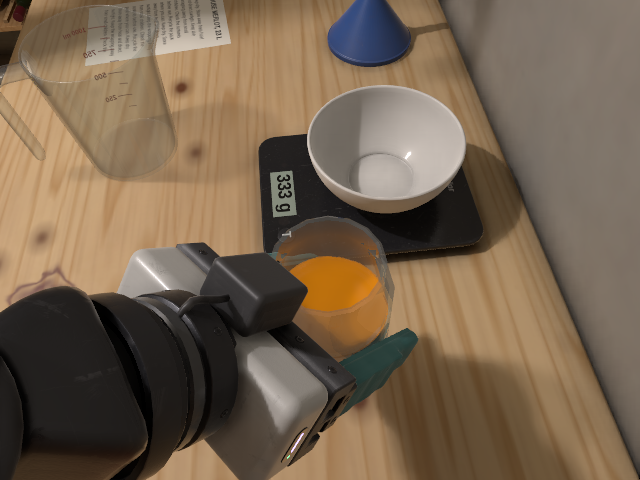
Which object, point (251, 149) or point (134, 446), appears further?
point (251, 149)

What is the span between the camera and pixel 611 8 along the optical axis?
0.365m

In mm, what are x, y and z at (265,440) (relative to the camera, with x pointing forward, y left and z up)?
(192, 21, -77)

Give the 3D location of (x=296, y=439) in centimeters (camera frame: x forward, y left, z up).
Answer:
(19.8, 0.9, -7.9)

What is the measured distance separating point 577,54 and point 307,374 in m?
0.367

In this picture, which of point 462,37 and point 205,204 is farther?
point 462,37

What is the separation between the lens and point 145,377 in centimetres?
15.8

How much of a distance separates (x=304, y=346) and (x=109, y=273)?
34.0 centimetres

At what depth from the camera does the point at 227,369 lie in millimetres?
191

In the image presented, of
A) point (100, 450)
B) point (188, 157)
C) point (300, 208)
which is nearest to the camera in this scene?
point (100, 450)

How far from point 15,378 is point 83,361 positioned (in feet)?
0.060

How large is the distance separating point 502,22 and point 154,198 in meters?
0.428

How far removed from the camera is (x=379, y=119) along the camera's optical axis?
0.533 m

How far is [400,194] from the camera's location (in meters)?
0.510

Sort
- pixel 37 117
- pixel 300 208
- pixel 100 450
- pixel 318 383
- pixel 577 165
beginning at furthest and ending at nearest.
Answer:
1. pixel 37 117
2. pixel 300 208
3. pixel 577 165
4. pixel 318 383
5. pixel 100 450

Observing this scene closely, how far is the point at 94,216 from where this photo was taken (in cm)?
53.7

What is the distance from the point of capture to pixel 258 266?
0.731 ft

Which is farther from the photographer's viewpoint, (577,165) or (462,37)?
(462,37)

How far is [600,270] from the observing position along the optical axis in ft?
1.354

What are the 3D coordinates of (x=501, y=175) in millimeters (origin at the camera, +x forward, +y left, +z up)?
(554, -202, 72)

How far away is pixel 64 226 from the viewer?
0.531 m

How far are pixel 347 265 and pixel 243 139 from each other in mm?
323

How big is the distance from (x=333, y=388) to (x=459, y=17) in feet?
2.030
